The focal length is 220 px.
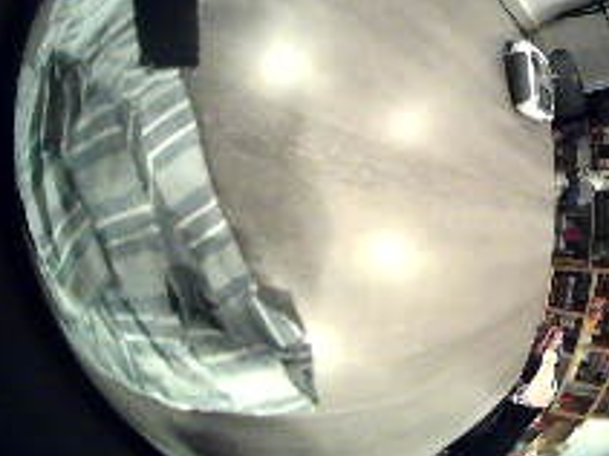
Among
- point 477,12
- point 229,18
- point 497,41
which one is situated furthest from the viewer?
point 497,41

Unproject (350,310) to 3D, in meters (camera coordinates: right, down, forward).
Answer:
(0.034, 0.071, 0.192)

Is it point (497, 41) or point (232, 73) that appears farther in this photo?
point (497, 41)

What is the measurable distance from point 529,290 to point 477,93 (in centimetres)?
41.2

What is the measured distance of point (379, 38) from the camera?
14.8cm

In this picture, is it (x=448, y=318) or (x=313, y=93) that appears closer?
(x=313, y=93)

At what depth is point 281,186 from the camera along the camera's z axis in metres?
0.161

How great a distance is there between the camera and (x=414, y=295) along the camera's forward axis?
20.7cm

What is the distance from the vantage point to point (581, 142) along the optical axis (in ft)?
2.301

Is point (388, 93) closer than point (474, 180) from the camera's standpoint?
Yes

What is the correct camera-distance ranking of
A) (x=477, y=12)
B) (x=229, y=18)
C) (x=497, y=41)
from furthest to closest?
(x=497, y=41) → (x=477, y=12) → (x=229, y=18)

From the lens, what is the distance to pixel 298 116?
153 millimetres

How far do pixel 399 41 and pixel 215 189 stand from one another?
0.726ft

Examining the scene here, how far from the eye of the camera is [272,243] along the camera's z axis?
0.551 feet

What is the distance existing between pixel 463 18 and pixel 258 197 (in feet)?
1.256

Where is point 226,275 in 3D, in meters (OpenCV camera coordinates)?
(-0.055, 0.035, 0.165)

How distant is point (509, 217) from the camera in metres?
0.239

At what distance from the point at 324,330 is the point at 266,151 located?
147mm

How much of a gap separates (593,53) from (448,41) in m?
2.138

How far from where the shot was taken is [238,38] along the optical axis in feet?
0.429

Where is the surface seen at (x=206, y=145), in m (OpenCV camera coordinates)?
(-0.070, -0.048, 0.146)

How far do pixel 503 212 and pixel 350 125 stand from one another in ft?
0.884

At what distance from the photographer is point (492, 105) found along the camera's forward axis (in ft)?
0.647
